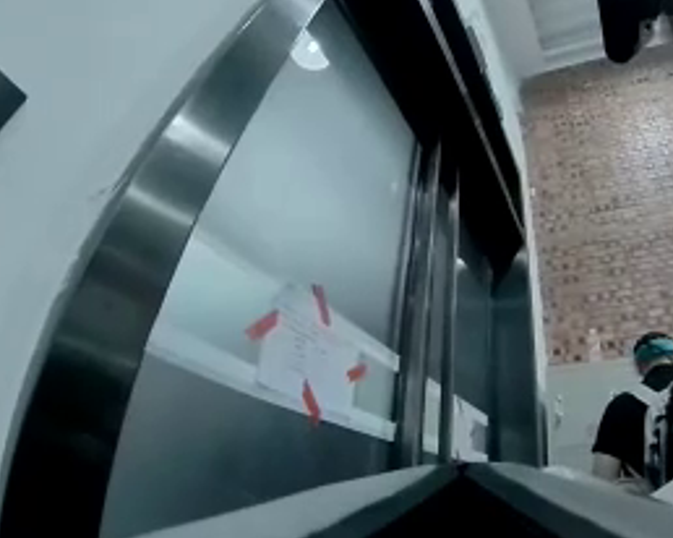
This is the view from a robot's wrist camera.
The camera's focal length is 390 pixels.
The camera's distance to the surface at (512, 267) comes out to 2.23m.
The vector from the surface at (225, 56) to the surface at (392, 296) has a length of 0.87m.
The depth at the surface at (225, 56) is 0.47m.
